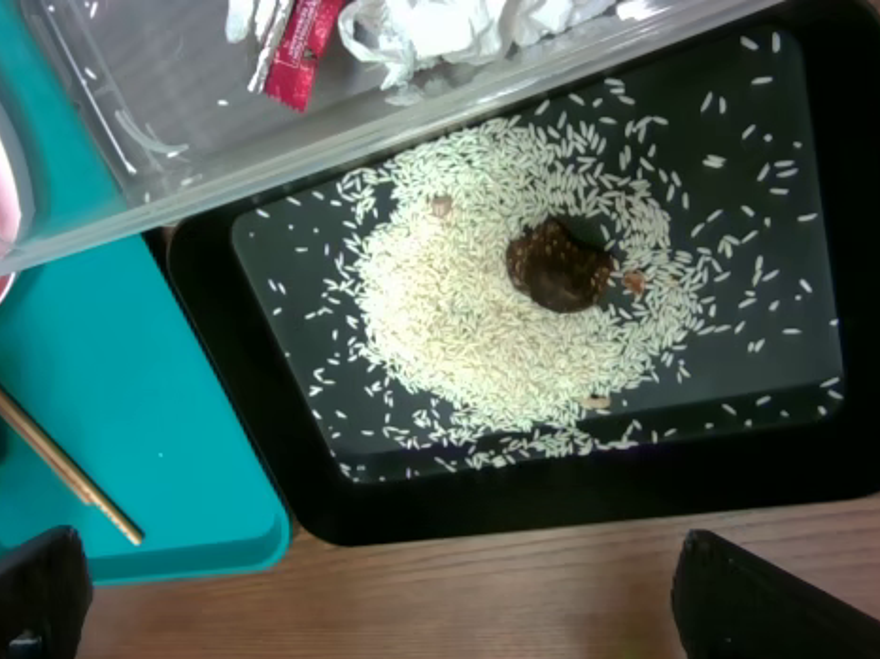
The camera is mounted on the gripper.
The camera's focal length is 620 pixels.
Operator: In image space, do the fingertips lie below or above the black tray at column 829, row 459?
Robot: Below
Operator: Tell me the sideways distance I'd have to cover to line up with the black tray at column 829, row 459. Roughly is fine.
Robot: Right by 188mm
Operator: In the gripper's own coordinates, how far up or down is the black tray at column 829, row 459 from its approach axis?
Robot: Down by 81mm
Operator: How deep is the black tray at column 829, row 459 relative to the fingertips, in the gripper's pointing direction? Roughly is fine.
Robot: 139mm
